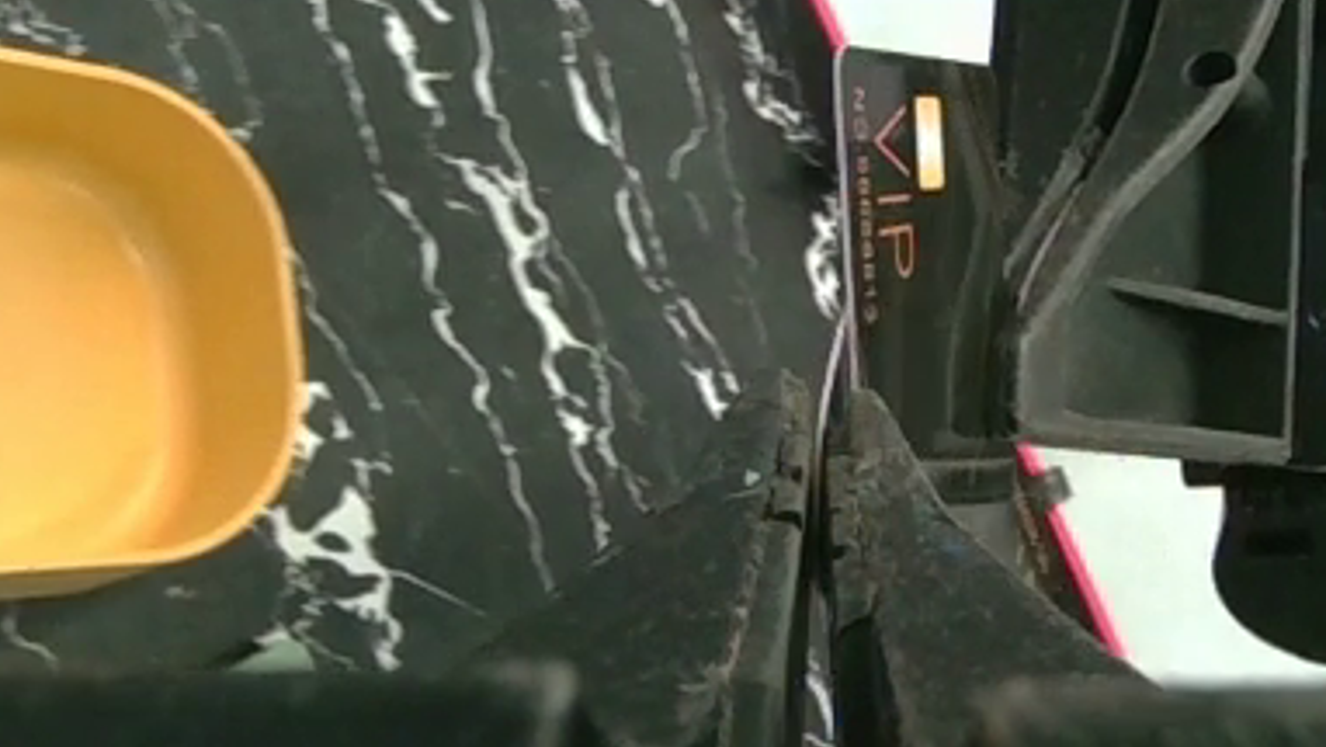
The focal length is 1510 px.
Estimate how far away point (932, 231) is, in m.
0.19
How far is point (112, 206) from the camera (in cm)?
33.2
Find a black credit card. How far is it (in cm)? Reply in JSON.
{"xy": [921, 189], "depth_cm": 18.3}
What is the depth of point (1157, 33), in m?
0.25
